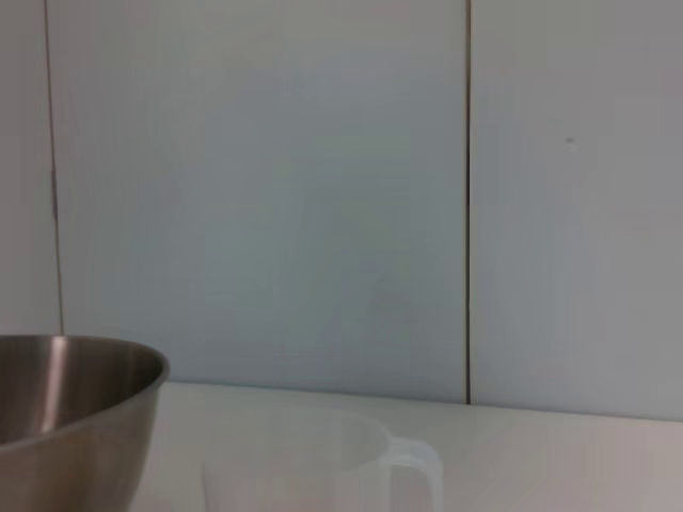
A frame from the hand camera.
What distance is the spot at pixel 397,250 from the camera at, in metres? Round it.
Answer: Its depth is about 0.53m.
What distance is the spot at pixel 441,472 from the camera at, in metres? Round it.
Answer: Its depth is about 0.40m.
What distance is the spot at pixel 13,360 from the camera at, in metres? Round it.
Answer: Its depth is about 0.35m.
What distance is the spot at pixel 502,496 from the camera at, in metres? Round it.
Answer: Its depth is about 0.37m.
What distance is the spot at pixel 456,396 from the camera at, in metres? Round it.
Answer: Its depth is about 0.53m.
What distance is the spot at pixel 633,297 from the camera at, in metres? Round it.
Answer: Its depth is about 0.48m.
